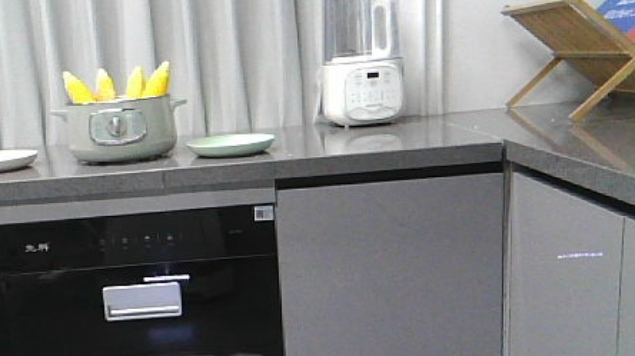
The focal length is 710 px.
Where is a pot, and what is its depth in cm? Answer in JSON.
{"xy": [120, 130], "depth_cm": 159.3}
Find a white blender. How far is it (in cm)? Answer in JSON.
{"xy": [362, 63], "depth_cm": 182.7}
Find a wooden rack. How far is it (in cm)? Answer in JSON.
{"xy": [582, 39], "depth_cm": 167.1}
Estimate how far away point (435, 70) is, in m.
2.021
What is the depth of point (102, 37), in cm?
201.0
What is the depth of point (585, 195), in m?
1.153
